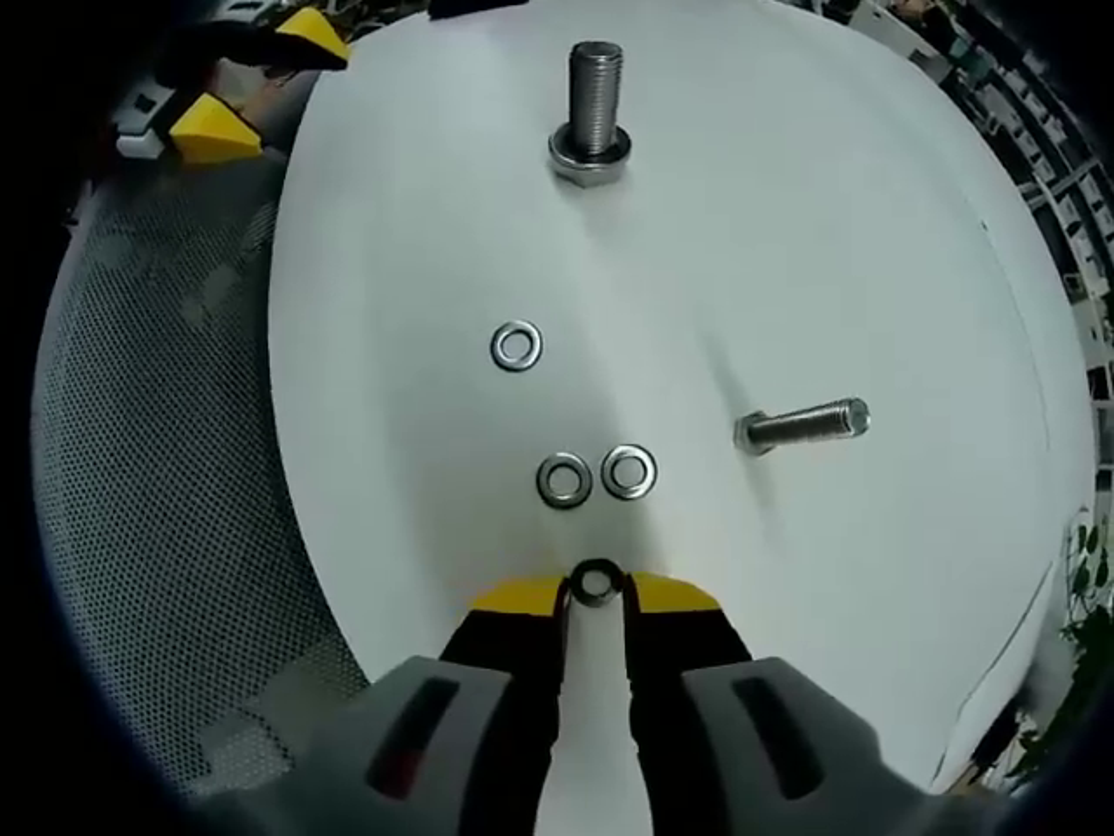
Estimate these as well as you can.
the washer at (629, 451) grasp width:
20 millimeters
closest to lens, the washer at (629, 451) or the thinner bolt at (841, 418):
the thinner bolt
